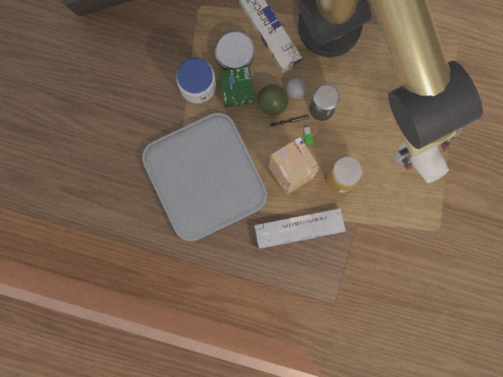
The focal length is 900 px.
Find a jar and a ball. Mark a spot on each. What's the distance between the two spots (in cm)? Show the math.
Jar: at (344, 174), depth ≈ 177.4 cm
Ball: at (295, 89), depth ≈ 187.9 cm
Offset in the image plane ≈ 20.3 cm
Depth offset = 187.9 - 177.4 = 10.5 cm
Total distance = √(offset in the image plane² + depth offset²) = √(20.3² + 10.5²) = 22.9 cm
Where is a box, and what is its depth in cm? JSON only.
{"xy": [293, 166], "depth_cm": 170.8}
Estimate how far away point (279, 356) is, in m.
1.966
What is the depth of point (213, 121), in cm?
191.2
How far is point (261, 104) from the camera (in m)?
1.865
